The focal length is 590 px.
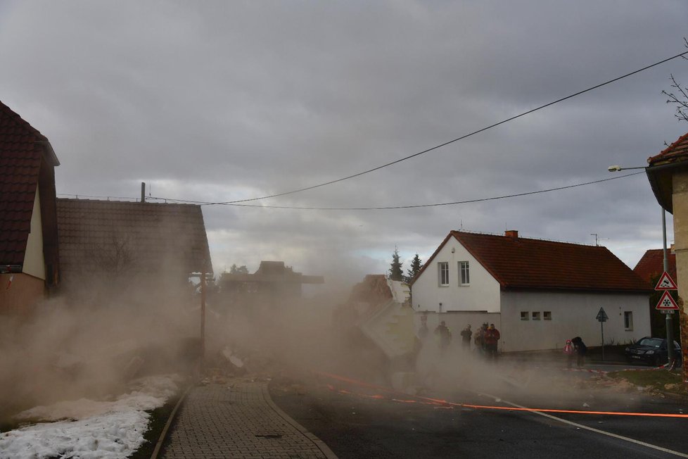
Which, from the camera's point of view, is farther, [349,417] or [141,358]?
[141,358]

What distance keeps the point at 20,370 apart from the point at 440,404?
8290 mm

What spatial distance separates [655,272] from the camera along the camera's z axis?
151 feet

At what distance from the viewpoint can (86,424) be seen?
26.9ft

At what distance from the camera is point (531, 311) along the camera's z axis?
31719 millimetres

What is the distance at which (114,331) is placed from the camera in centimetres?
1673

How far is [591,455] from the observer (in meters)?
7.61

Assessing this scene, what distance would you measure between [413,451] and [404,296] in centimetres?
1350

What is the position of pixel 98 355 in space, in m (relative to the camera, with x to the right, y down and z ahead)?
(-5.61, 2.87, 13.43)

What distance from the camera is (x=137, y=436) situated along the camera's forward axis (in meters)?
8.04

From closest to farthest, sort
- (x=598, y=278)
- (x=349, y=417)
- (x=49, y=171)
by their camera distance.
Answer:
(x=349, y=417) < (x=49, y=171) < (x=598, y=278)

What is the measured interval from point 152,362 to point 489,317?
18622 mm

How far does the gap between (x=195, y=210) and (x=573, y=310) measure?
2212 centimetres

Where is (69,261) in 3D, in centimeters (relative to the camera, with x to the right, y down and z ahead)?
(-971, 113, 2077)

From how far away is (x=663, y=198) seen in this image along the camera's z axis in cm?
1767

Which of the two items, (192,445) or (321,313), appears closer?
(192,445)

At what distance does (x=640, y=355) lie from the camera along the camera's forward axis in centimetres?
2639

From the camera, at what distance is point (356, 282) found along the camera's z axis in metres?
21.6

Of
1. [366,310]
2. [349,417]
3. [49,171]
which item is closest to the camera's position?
[349,417]

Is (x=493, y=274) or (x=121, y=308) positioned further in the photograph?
(x=493, y=274)

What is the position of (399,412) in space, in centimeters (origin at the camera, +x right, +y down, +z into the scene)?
(107, 353, 1135)

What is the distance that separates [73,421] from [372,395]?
23.0 feet

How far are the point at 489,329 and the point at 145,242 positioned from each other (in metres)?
13.2
